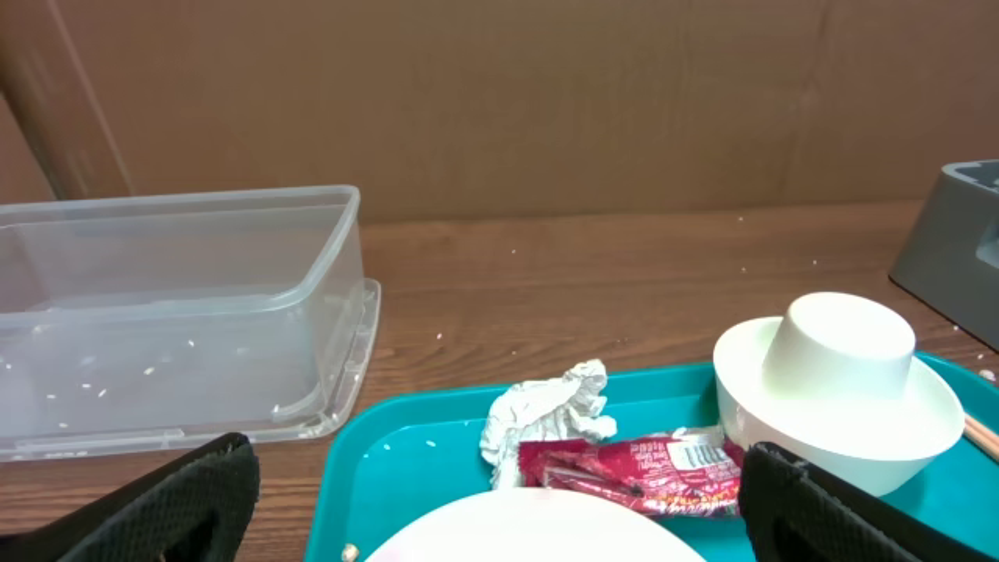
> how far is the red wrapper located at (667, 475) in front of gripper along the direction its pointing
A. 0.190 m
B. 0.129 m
B
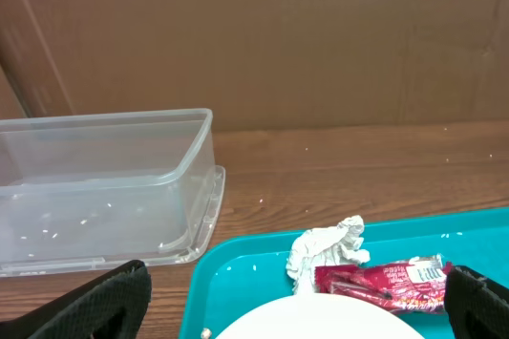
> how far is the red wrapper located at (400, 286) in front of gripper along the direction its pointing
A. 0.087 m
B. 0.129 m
B
